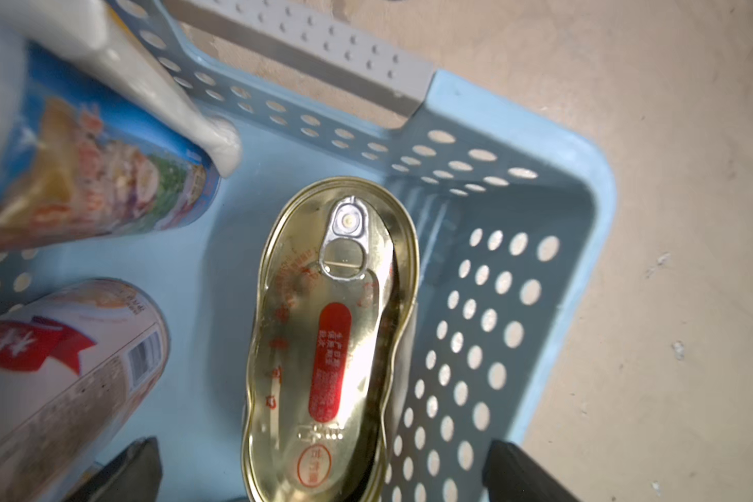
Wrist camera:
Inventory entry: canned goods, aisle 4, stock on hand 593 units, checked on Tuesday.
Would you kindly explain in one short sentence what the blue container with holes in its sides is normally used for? It is a basket normally used for storing or carrying items.
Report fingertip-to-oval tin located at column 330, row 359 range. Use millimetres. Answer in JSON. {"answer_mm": 36}
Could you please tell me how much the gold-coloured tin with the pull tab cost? I'm sorry, but the photo doesn't show what the tin cost.
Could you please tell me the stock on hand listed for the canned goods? 593 units
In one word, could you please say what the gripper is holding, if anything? Nothing
